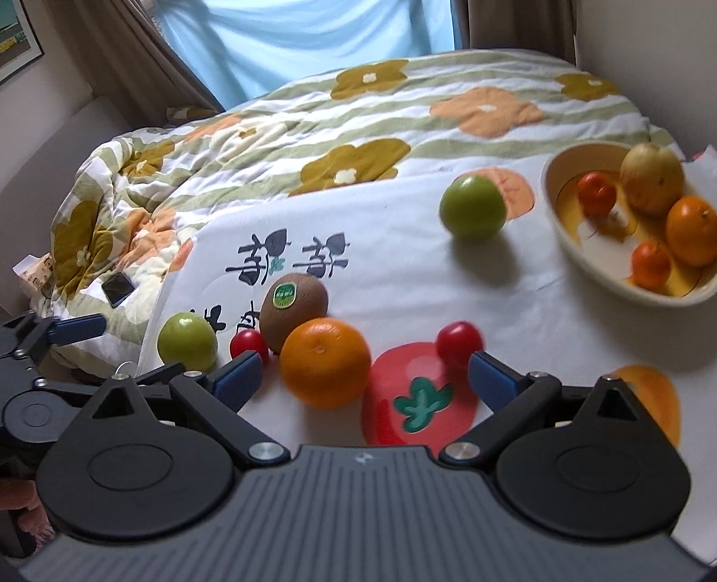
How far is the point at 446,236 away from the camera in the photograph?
0.927ft

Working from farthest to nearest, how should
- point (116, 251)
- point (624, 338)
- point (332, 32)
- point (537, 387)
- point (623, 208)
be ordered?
point (332, 32) > point (116, 251) > point (623, 208) > point (624, 338) > point (537, 387)

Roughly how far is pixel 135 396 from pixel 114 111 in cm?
178.2

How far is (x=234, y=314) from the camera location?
288 mm

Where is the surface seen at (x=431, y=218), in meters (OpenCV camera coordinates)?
(0.063, -0.052, 0.300)

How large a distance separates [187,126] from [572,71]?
1.499 metres

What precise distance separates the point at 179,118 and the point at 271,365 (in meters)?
1.622

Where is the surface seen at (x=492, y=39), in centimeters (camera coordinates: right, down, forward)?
(55.1, -100.0, 107.5)

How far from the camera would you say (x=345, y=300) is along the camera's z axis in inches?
10.60

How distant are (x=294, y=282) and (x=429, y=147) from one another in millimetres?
549

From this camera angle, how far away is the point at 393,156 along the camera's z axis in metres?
0.687

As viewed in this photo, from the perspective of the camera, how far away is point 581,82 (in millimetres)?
737

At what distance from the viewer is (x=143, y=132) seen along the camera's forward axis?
115.2 cm

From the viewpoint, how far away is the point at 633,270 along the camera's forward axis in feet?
0.634

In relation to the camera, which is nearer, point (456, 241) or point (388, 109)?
point (456, 241)

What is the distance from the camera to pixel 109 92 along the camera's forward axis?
1.105m

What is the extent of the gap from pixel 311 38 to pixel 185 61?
63.7 centimetres

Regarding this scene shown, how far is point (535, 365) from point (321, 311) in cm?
15.6

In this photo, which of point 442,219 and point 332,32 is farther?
point 332,32

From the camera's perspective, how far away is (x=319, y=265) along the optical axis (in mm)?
299

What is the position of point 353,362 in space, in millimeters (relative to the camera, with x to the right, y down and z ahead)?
(-5, 52, 194)

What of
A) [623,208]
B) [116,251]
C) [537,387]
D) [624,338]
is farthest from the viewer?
[116,251]

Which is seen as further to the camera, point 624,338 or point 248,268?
point 248,268
